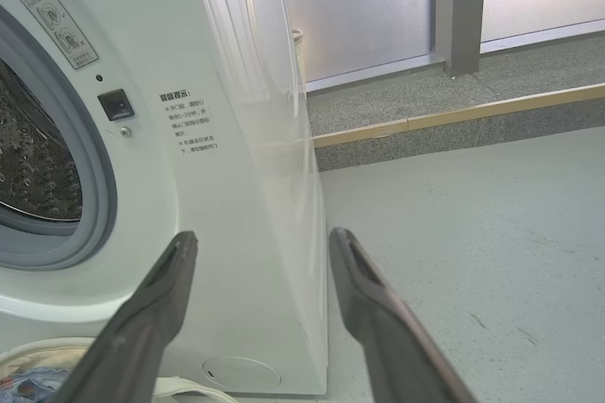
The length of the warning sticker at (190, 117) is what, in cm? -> 4.7 cm
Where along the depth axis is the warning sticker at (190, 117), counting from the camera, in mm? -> 235 mm
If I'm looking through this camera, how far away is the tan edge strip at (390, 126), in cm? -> 89.7 cm
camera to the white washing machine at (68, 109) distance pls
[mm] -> 262 mm
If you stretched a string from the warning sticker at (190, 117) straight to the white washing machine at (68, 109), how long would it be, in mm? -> 106 mm
